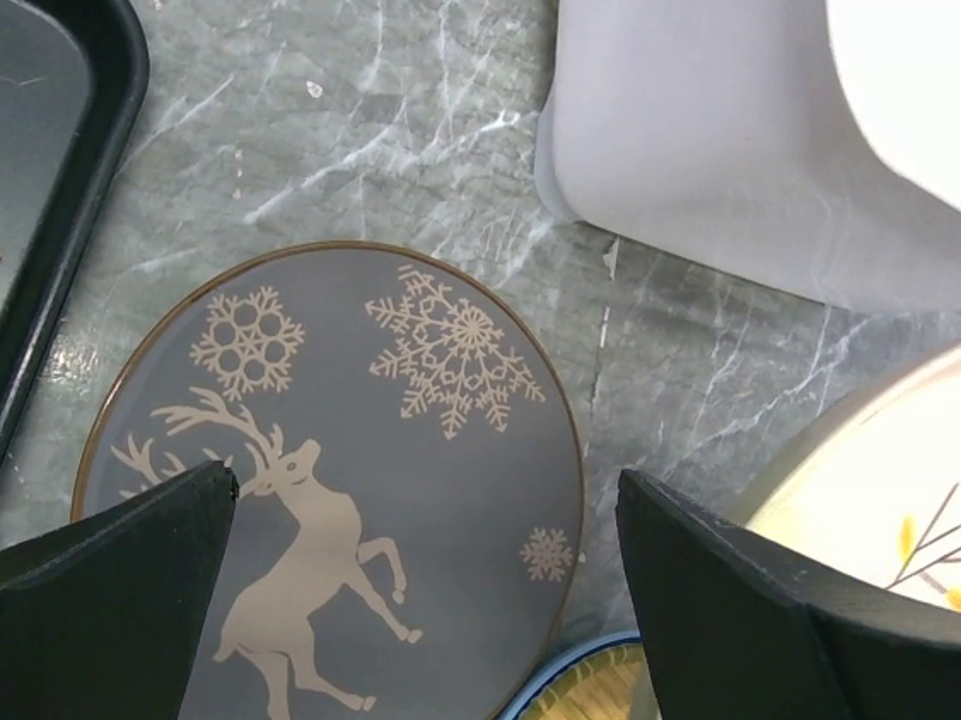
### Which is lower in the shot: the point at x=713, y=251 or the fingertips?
the fingertips

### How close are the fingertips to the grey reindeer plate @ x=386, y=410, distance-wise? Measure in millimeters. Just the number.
136

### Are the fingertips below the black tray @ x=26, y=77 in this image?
yes

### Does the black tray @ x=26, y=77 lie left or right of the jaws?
left

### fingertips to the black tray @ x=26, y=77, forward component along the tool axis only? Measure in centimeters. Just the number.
14.4

